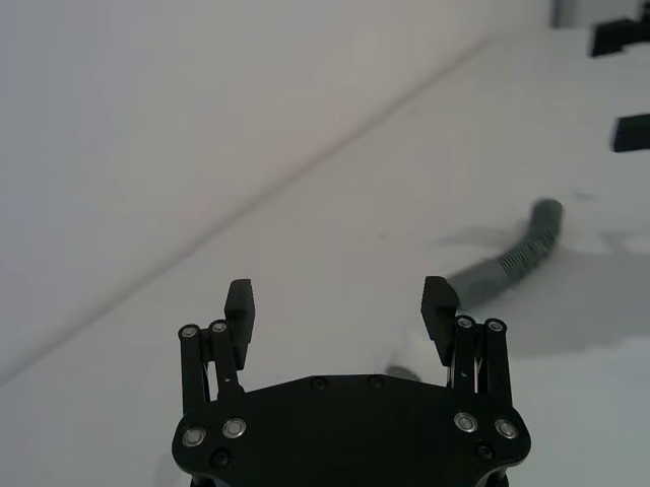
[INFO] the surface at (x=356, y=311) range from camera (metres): 0.325
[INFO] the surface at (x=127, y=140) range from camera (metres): 0.317
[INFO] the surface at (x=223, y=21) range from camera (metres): 0.338
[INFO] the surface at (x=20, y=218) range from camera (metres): 0.285
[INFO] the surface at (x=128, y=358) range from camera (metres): 0.324
